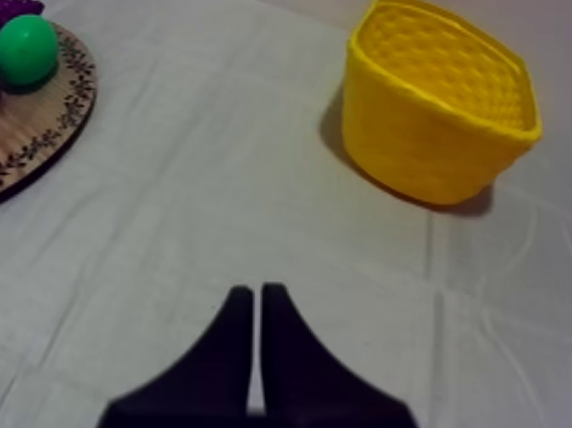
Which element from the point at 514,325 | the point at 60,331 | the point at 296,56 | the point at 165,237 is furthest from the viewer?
the point at 296,56

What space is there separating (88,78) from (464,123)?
1.046 ft

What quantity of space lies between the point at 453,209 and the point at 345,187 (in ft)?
0.35

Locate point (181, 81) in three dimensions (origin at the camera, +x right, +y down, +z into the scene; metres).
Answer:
(-0.099, -0.127, 0.432)

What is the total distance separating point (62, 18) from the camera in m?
0.46

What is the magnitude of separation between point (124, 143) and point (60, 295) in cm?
14.5

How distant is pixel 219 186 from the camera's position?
357 millimetres

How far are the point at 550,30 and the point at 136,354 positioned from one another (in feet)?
2.03

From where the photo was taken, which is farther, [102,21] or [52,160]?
[102,21]

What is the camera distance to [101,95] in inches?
15.44

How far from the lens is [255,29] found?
1.751 ft

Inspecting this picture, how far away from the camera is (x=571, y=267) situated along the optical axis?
408mm

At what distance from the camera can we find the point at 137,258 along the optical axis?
0.30 metres

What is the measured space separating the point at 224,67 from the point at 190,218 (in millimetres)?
205

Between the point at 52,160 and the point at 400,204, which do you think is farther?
the point at 400,204

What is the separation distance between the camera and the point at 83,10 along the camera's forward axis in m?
0.48

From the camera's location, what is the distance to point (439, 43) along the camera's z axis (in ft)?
1.58

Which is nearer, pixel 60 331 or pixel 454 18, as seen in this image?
pixel 60 331

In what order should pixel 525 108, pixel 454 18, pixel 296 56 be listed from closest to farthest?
pixel 525 108
pixel 454 18
pixel 296 56

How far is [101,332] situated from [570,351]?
36.4cm

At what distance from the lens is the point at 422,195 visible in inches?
15.56

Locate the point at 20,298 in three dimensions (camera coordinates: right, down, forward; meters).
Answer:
(-0.163, 0.053, 0.254)

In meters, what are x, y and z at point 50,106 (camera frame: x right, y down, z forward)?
(-0.199, -0.092, 0.357)
